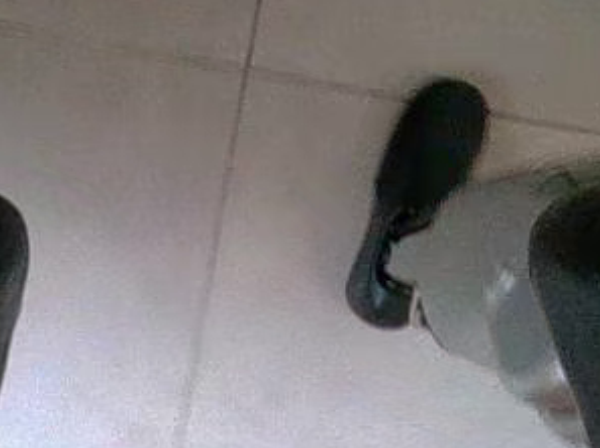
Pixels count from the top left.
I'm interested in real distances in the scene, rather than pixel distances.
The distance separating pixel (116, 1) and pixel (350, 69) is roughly 18.4 centimetres.
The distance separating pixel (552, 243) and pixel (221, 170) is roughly 52.6 centimetres.
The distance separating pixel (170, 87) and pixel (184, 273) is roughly 14.5 centimetres.
